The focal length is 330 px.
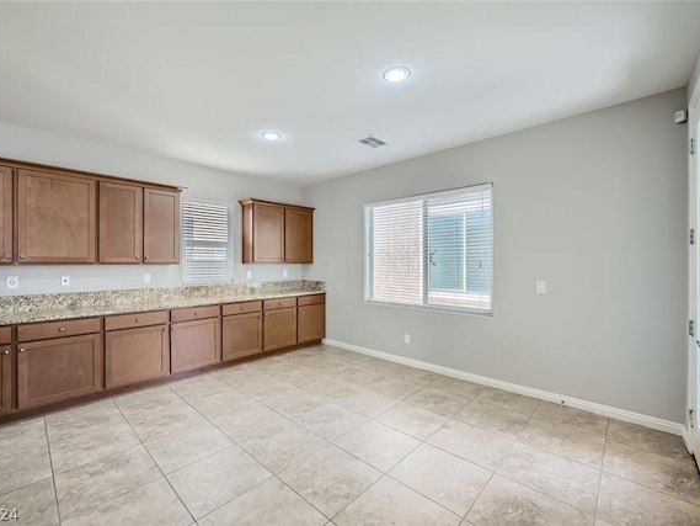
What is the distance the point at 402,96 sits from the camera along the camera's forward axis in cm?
265

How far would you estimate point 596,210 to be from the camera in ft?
9.83

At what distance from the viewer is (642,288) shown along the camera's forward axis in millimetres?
2805

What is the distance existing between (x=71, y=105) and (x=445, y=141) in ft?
11.6

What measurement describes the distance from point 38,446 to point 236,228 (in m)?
3.21

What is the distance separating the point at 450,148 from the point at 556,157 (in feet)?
3.63

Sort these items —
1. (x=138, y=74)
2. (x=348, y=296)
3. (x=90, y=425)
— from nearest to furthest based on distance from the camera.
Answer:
(x=138, y=74), (x=90, y=425), (x=348, y=296)

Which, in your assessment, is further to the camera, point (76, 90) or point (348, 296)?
point (348, 296)

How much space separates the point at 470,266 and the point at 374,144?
5.78ft

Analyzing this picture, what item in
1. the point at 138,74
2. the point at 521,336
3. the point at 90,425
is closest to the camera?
the point at 138,74

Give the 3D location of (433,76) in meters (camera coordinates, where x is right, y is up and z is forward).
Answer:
(0.59, 1.32, 2.38)

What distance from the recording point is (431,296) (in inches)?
165

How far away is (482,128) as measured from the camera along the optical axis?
3.34m

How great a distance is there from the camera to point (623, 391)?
2897mm

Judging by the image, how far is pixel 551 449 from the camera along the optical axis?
246 cm

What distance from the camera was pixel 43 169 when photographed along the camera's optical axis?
301 cm

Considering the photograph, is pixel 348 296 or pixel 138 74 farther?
pixel 348 296

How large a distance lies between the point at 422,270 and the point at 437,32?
2765 millimetres

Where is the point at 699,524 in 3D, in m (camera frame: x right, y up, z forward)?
(1.81, -1.35, 1.80)

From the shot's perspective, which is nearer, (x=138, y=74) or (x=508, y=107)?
(x=138, y=74)

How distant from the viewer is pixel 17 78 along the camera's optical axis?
7.49 ft

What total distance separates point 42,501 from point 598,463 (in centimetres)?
346

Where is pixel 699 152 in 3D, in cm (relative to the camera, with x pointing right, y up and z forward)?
(239, 76, 237)
